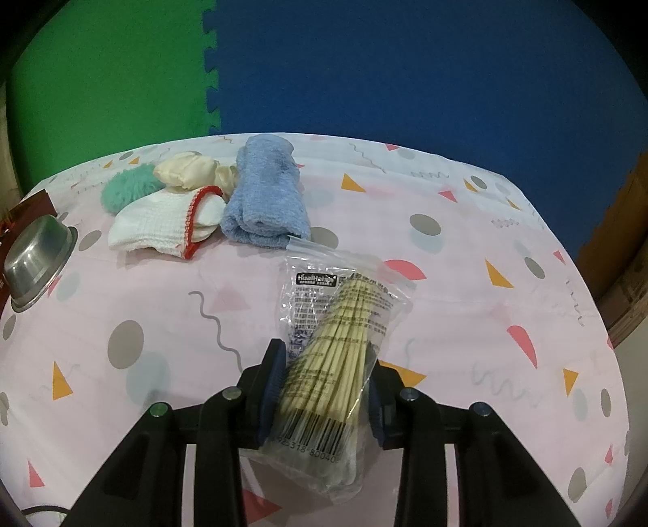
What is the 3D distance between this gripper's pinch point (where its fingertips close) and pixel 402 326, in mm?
50

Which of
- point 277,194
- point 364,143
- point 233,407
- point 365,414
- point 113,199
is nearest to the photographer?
point 233,407

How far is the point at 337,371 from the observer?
92 millimetres

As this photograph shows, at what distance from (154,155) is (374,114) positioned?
351 mm

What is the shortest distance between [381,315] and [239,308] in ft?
0.265

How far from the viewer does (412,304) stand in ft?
0.497

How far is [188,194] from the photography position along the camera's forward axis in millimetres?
163

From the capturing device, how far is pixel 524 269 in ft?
0.623

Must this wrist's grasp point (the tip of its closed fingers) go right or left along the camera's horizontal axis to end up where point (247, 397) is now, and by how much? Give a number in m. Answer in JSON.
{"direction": "left", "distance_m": 0.025}

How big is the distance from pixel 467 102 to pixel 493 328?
0.364 meters

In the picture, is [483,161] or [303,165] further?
[483,161]

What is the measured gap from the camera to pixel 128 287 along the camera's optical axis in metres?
0.141

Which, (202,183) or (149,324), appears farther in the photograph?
(202,183)

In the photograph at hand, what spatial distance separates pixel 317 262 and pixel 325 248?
0.015 m

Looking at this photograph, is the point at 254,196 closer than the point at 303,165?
Yes

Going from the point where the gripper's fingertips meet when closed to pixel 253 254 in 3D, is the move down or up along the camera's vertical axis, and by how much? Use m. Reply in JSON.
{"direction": "up", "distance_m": 0.054}

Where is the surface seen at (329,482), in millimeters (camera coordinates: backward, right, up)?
(-71, 4, -76)

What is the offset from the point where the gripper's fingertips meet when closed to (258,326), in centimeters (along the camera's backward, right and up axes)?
(-0.6, -3.5, 1.1)

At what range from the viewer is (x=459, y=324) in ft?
0.472

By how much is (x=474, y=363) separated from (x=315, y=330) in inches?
4.01

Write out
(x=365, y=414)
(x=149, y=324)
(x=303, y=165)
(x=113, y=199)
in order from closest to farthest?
(x=365, y=414) < (x=149, y=324) < (x=113, y=199) < (x=303, y=165)

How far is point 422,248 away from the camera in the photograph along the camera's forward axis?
18.9 cm

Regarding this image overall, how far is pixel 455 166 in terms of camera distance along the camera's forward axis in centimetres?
32.5

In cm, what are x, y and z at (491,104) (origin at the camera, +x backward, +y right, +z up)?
(-26.1, 28.6, 29.2)

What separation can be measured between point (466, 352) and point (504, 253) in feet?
0.457

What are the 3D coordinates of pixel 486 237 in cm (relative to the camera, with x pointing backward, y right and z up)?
(-21.3, 17.2, 4.3)

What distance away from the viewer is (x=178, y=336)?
4.90 inches
